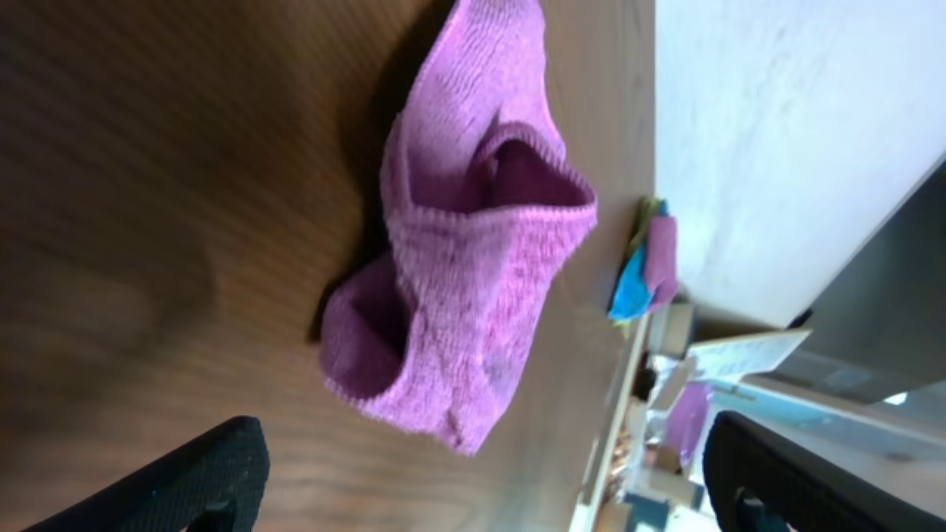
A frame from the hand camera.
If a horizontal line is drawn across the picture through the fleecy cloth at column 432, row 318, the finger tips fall below it.
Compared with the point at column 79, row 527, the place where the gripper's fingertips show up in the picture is higher.
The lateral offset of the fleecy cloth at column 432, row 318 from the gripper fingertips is 1.2 cm to the left.
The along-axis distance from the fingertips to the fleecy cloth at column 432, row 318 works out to 4.7 cm.
